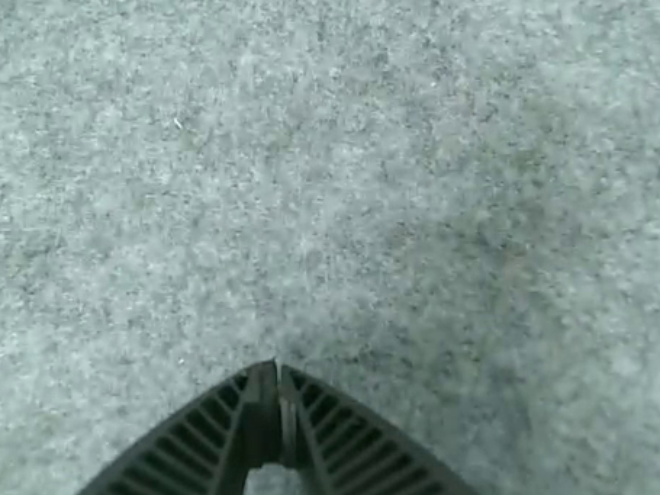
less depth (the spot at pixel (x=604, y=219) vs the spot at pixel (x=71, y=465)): the spot at pixel (x=71, y=465)
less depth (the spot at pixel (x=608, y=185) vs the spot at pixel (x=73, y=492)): the spot at pixel (x=73, y=492)
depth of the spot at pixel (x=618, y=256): 169 millimeters
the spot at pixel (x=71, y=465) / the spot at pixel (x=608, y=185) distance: 150 millimeters
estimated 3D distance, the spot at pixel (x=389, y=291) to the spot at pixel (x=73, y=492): 87 millimeters
